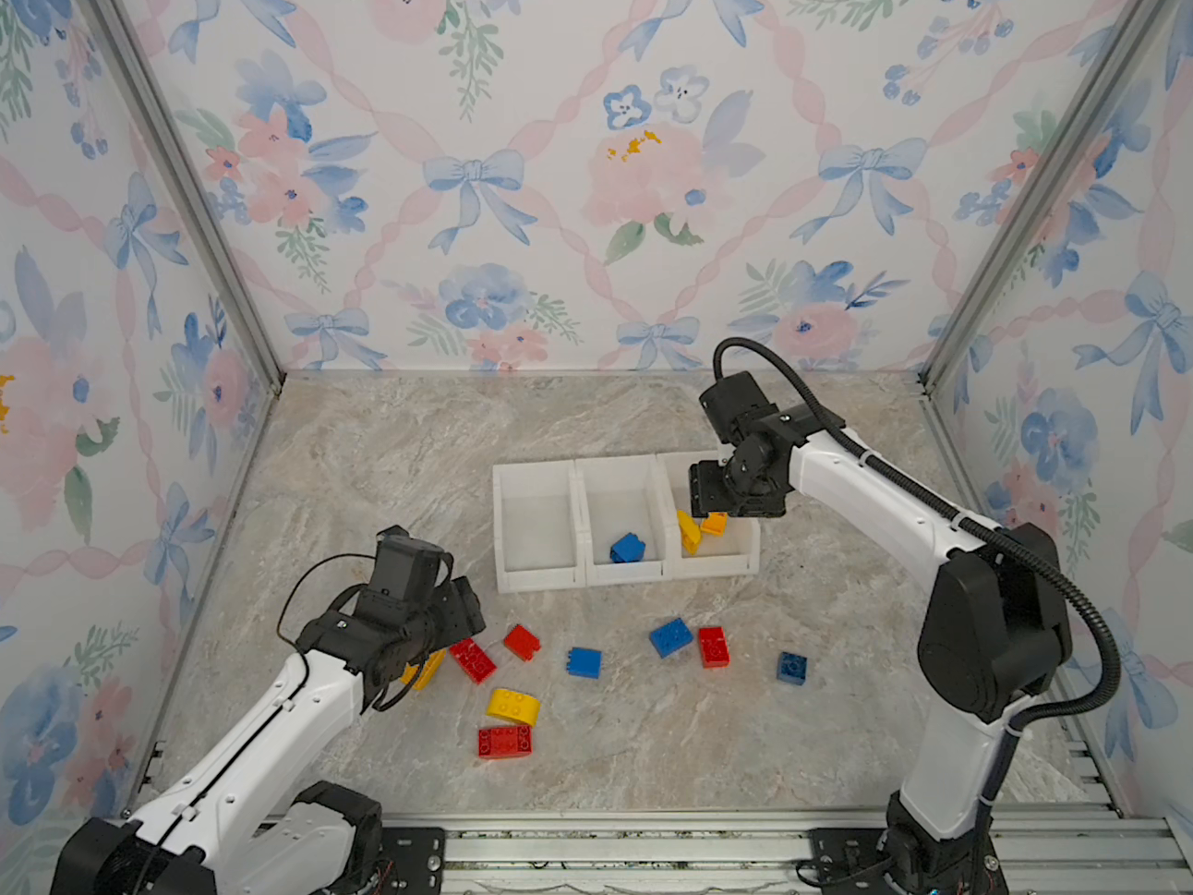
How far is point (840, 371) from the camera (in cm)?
125.5
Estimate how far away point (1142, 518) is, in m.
0.822
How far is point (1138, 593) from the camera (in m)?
0.822
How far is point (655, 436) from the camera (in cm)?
115.4
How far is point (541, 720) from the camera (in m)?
0.859
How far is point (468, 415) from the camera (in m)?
1.180
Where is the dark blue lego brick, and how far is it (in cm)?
(792, 669), 87.9 cm
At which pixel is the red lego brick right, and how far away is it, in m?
(715, 655), 0.897 m
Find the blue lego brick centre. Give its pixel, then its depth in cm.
(581, 662), 90.8 cm
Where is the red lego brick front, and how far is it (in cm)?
(497, 741), 82.5 cm
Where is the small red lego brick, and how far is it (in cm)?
(523, 642), 91.8 cm
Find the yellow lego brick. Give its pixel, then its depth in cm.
(524, 707), 85.5 cm
